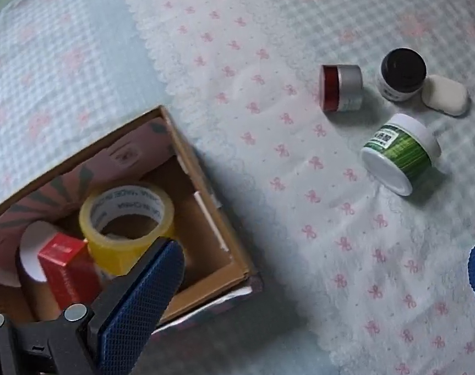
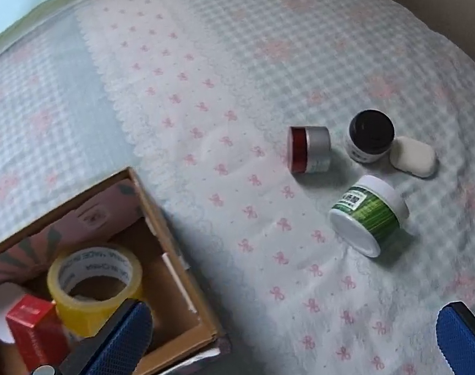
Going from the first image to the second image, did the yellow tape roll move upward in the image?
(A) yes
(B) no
(B) no
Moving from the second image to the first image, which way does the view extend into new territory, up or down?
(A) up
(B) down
(B) down
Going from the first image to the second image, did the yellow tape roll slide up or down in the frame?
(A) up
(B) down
(B) down
